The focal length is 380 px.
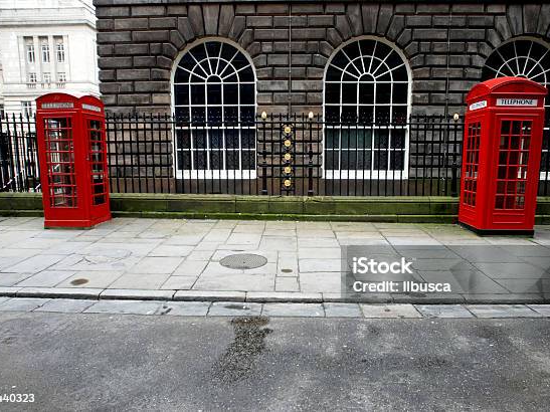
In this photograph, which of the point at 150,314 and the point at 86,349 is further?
the point at 150,314

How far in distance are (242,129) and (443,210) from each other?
679cm

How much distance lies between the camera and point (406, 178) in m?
12.2

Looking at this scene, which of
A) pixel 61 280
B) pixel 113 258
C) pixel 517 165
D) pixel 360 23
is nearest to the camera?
pixel 61 280

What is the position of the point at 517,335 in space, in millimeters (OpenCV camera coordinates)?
(2396, 1277, 3716)

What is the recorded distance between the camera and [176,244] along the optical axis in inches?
271

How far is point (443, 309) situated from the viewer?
433 cm

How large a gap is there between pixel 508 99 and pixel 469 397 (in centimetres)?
598

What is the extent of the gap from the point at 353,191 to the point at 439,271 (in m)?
6.72

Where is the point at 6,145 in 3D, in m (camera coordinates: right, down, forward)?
(-6.66, -1.51, 9.68)

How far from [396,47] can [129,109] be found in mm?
8916

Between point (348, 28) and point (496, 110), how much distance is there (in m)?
6.53

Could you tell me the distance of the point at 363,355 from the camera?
3.36 m

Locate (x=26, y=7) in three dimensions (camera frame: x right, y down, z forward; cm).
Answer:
(-3412, -2731, 5357)

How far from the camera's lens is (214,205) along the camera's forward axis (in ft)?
29.4

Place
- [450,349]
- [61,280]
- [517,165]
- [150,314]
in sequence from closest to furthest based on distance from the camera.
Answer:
1. [450,349]
2. [150,314]
3. [61,280]
4. [517,165]

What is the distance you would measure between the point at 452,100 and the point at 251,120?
6.48 m

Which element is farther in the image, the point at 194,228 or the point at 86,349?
the point at 194,228

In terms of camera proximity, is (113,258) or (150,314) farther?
(113,258)

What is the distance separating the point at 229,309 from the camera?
14.2ft

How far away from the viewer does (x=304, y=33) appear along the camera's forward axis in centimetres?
1202

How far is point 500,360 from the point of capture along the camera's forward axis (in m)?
3.26

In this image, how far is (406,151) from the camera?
12098 mm
